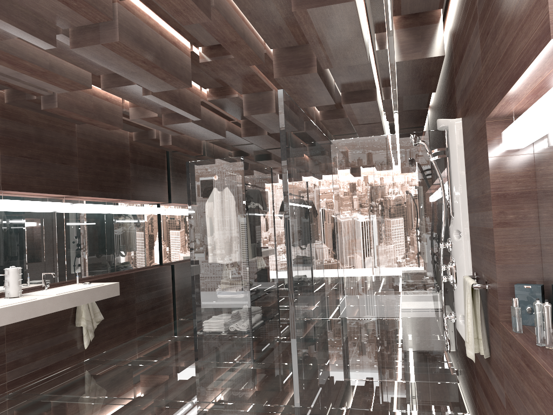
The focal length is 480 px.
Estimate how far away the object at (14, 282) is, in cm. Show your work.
Endpoints: (12, 266), (13, 297)
Physical size ≈ 27.0 cm
Apparent size = √((13 - 12)² + (297 - 266)²) = 31 px
Depth = focal length × physical size / apparent size = 480 × 27.0 / 31 = 418.1 cm
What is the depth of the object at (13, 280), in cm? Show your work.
Endpoints: (12, 266), (13, 297)
Physical size ≈ 26.9 cm
Apparent size = √((13 - 12)² + (297 - 266)²) = 31 px
Depth = focal length × physical size / apparent size = 480 × 26.9 / 31 = 416.5 cm
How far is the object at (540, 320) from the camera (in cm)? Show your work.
Endpoints: (537, 299), (541, 346)
Physical size ≈ 17.0 cm
Apparent size = √((541 - 537)² + (346 - 299)²) = 47 px
Depth = focal length × physical size / apparent size = 480 × 17.0 / 47 = 173.6 cm
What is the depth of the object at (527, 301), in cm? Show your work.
Endpoints: (529, 283), (529, 326)
Physical size ≈ 18.2 cm
Apparent size = 326 - 283 = 43 px
Depth = focal length × physical size / apparent size = 480 × 18.2 / 43 = 203.2 cm
